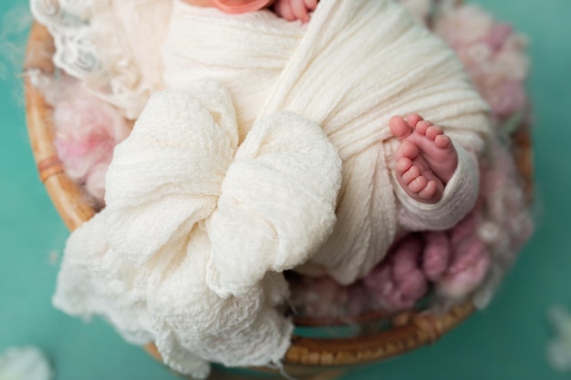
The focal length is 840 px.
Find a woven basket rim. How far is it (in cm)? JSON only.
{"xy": [301, 346], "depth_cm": 55.9}
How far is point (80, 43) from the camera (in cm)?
58.3
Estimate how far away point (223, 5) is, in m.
0.523
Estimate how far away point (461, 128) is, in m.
0.533
